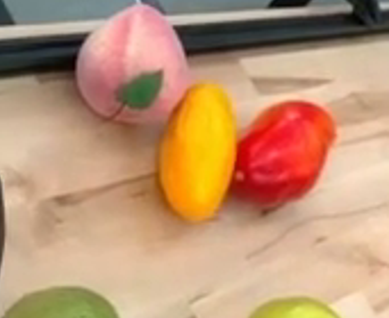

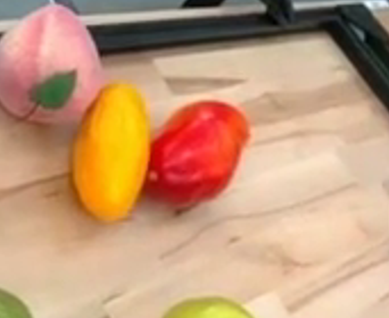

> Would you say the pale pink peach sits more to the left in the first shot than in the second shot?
No.
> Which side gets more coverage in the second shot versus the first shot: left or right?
Right.
